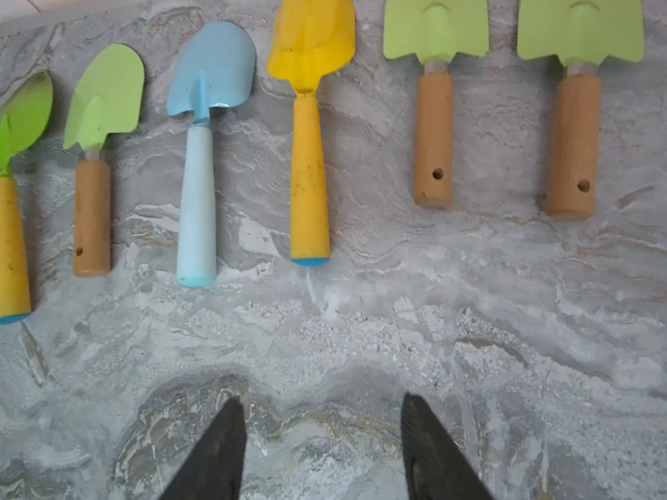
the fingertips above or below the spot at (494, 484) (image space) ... above
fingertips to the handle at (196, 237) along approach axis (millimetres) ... 142
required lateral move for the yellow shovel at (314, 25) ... left
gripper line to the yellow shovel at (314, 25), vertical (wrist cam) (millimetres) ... 86 up
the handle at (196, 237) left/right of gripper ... left
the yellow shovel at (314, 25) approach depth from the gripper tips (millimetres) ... 222
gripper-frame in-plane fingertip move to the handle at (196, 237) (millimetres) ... 88 left, 31 down
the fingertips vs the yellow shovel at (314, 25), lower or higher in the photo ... lower
